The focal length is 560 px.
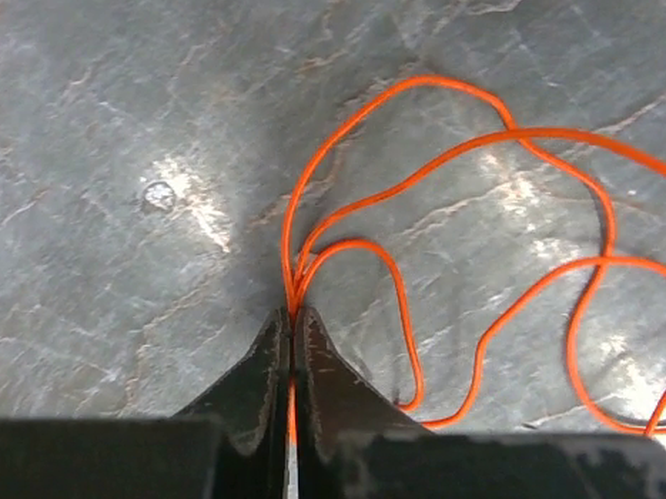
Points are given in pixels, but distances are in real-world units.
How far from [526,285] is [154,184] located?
0.325ft

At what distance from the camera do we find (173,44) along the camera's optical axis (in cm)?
12.6

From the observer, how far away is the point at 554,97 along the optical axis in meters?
0.133

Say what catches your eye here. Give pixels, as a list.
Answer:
- orange cable (288, 253)

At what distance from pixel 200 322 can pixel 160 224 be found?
29 mm

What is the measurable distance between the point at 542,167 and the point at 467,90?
1.07 inches

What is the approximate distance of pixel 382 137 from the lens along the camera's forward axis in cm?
13.5

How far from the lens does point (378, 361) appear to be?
156 millimetres

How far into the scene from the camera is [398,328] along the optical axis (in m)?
0.152

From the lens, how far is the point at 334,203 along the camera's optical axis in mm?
140

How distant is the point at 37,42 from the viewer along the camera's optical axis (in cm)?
12.5

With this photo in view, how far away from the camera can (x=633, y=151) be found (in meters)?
0.138

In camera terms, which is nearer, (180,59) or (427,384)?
(180,59)

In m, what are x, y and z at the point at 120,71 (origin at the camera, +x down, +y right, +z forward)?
(-0.042, -0.050, 0.128)

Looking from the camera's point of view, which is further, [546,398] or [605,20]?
[546,398]

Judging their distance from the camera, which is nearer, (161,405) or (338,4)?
(338,4)

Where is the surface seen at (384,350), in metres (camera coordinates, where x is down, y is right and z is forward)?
(0.028, 0.014, 0.155)

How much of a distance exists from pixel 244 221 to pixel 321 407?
6.8 centimetres
